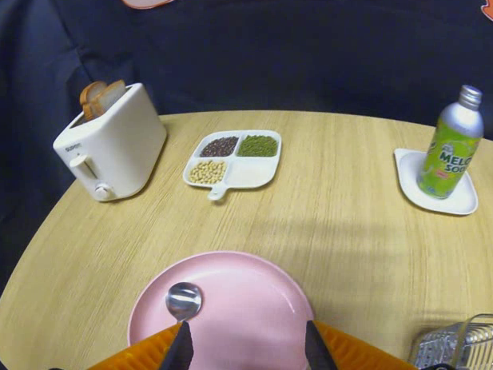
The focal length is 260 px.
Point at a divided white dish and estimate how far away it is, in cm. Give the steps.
Position in the image: (234, 158)
Endpoints: (183, 178), (282, 145)
Apparent size = √((282 - 183)² + (178 - 145)²) = 104 px
Physical size ≈ 18.3 cm
Distance = focal length × physical size / apparent size = 260 × 18.3 / 104 = 45.8 cm
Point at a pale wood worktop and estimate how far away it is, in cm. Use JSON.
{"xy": [338, 220], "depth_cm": 33.5}
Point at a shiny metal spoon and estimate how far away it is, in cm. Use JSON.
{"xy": [183, 301], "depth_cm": 28.4}
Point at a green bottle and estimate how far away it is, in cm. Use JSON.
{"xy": [452, 144], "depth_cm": 23.5}
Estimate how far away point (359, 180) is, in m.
0.373
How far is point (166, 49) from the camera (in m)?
0.569
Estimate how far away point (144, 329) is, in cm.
26.3
